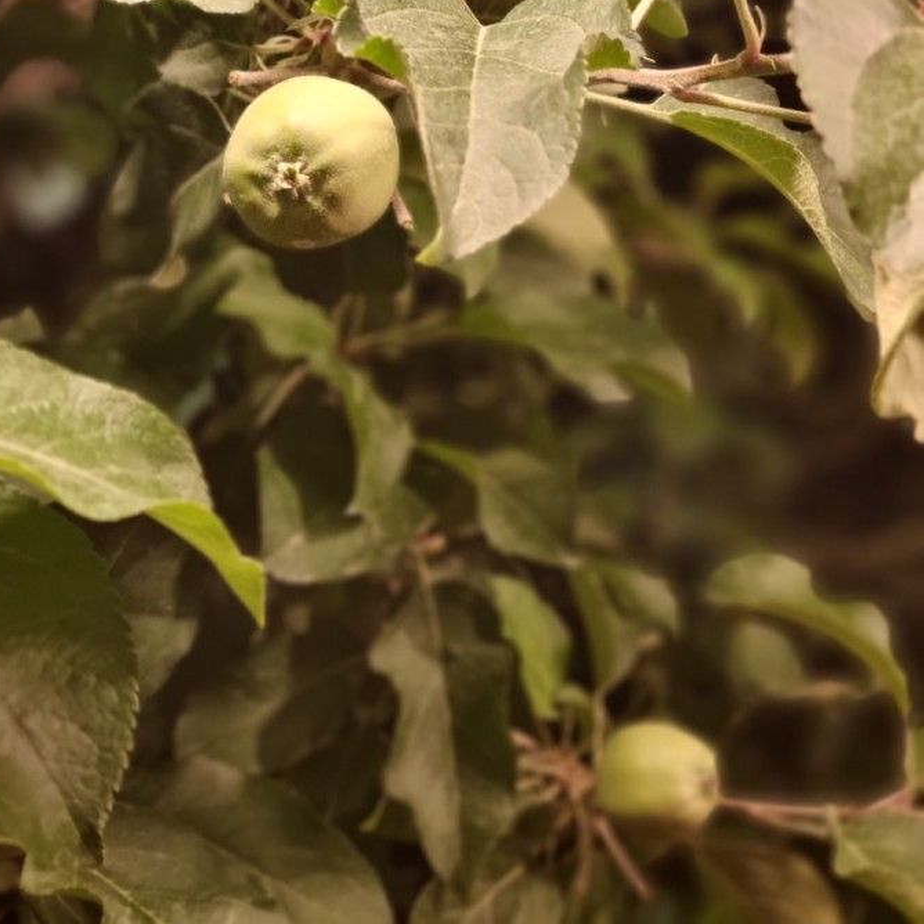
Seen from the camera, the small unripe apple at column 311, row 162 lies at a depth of 17.0 inches.
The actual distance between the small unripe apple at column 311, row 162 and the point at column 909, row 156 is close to 4.8 inches.
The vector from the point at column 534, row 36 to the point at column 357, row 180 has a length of 1.9 inches.
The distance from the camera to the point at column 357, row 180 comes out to 17.3 inches.
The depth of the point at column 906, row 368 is 16.6 inches.
